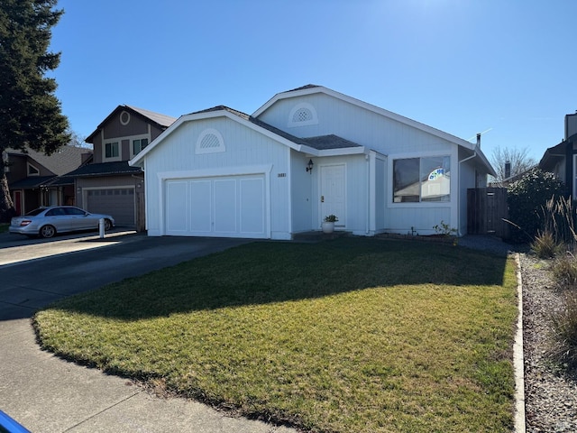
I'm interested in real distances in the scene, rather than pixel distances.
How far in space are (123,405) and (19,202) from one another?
114ft

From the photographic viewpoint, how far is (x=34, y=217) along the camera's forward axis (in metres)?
17.7

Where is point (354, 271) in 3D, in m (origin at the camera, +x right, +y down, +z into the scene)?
(1.24, 1.03, 7.71)

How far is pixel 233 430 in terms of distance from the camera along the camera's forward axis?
10.2 ft

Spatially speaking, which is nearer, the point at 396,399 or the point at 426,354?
the point at 396,399

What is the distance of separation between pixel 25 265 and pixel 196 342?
25.3 ft

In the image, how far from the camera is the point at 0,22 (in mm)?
23266

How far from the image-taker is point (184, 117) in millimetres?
14180

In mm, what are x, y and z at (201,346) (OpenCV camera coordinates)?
(-943, 1412, 4477)

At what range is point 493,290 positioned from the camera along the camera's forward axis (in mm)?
6707

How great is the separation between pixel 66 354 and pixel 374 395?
3.36 m

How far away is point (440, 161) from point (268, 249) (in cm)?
652

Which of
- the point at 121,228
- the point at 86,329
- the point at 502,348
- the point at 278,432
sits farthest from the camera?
the point at 121,228

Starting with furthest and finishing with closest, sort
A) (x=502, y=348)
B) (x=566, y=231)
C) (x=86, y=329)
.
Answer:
(x=566, y=231)
(x=86, y=329)
(x=502, y=348)

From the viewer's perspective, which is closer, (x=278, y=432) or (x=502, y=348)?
(x=278, y=432)

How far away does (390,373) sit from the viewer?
3.78 metres

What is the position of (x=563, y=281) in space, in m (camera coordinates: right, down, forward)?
(4.48, 1.06, 6.72)

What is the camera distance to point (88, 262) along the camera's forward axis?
10.1 metres

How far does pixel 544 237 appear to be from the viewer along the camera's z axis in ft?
32.4

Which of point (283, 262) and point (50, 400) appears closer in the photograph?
point (50, 400)

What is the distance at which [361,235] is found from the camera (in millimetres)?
13398

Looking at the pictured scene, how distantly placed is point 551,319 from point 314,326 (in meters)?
2.76

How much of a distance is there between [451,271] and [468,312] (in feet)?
8.43
